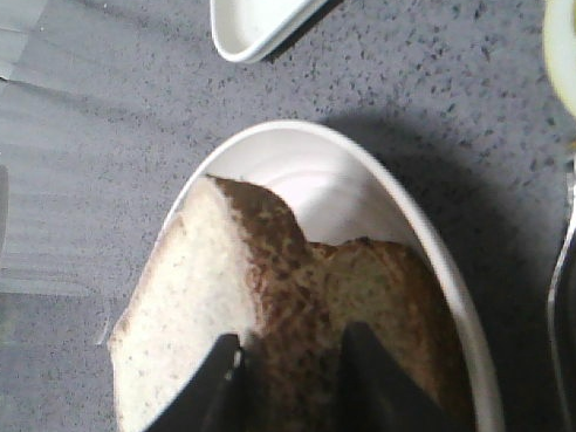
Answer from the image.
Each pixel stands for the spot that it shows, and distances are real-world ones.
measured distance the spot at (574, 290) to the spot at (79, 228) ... 399 mm
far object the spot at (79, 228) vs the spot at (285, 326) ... the spot at (79, 228)
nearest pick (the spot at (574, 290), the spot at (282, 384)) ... the spot at (282, 384)
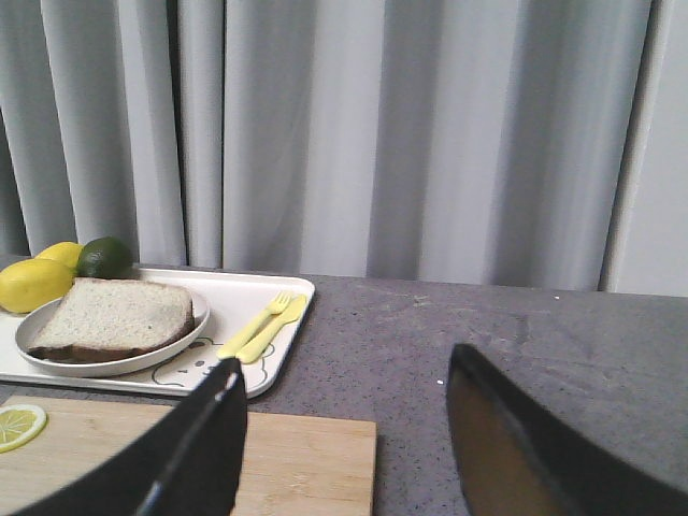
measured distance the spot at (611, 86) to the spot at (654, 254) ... 226 mm
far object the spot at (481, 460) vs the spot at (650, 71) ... the spot at (650, 71)
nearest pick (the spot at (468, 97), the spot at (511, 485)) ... the spot at (511, 485)
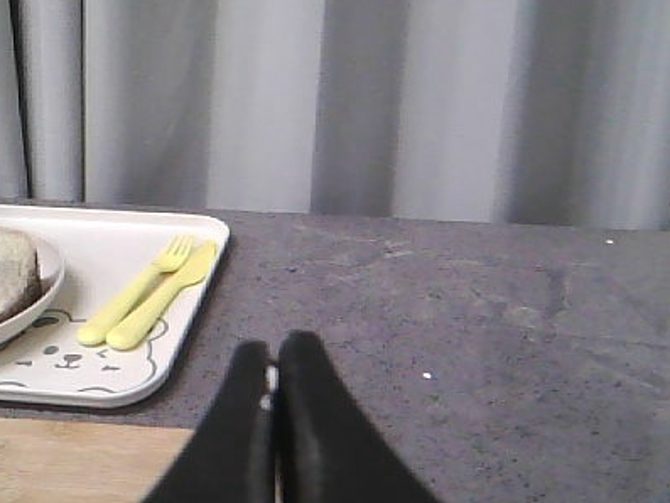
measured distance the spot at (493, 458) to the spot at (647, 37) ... 413 mm
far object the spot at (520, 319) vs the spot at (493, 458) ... the spot at (520, 319)
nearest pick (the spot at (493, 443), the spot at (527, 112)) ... the spot at (493, 443)
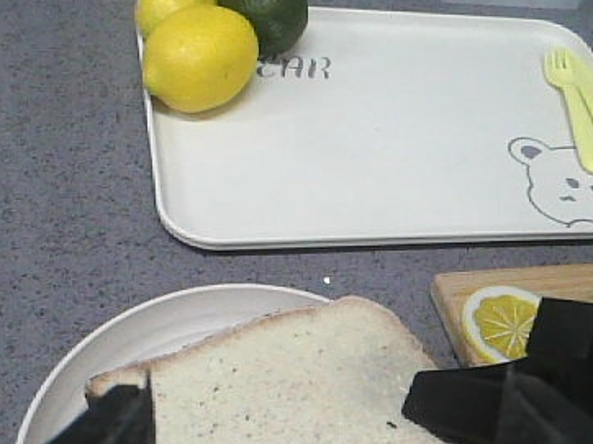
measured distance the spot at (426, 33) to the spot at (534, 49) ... 94 mm
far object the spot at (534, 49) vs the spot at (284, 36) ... the spot at (534, 49)
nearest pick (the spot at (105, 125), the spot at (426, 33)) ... the spot at (105, 125)
